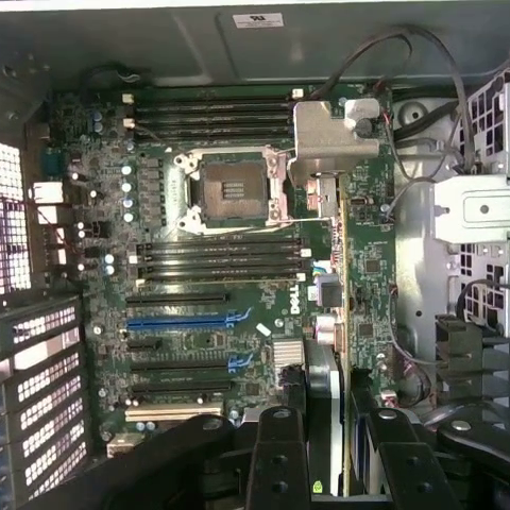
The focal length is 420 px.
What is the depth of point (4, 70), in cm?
27.4
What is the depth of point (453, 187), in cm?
29.7
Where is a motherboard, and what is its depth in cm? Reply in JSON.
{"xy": [221, 268], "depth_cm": 37.4}
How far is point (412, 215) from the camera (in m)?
0.391
